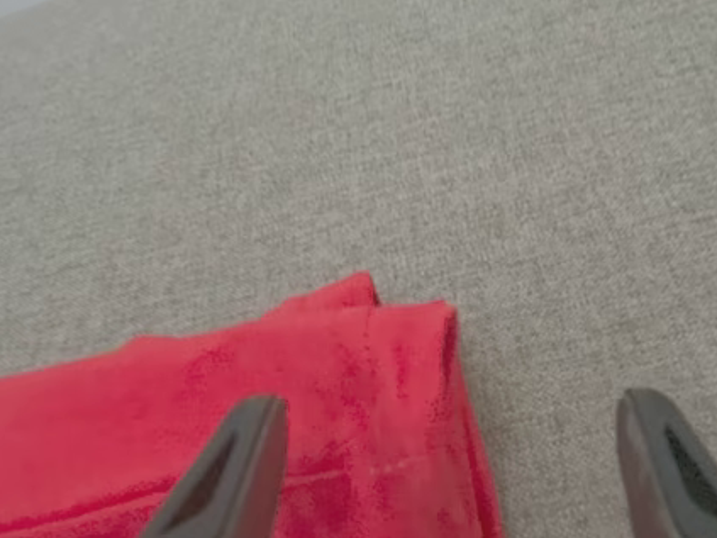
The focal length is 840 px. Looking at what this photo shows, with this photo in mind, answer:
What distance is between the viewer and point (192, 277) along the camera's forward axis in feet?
0.648

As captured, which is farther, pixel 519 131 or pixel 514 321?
pixel 519 131

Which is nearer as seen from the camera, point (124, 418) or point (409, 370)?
point (409, 370)

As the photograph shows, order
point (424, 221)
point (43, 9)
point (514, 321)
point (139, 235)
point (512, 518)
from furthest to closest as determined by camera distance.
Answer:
point (43, 9) → point (139, 235) → point (424, 221) → point (514, 321) → point (512, 518)

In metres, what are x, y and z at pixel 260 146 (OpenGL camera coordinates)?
(-0.024, 0.031, -0.224)

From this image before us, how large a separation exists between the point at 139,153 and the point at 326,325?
10.4cm

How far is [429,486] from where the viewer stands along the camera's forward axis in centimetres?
13.6

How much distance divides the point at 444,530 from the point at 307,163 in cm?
10.9

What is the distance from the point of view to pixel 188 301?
0.192m

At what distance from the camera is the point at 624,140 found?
18.1 centimetres

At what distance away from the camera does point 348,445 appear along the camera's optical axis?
14.6cm

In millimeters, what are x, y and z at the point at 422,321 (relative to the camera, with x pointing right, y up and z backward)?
(12, -10, -154)

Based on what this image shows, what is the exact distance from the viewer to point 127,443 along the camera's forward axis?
165 millimetres

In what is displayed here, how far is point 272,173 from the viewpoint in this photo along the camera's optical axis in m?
0.214

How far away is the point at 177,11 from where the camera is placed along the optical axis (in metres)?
0.305

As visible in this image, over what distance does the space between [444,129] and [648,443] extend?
124 mm

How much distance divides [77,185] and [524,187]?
126mm

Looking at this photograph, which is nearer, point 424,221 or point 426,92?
point 424,221

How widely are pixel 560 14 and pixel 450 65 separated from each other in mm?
32

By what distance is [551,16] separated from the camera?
222 millimetres

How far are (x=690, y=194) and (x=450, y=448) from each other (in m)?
0.074

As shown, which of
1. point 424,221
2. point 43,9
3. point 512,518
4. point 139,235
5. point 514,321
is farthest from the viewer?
point 43,9

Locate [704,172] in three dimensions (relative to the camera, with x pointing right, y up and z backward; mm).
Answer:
(71, 21, -167)
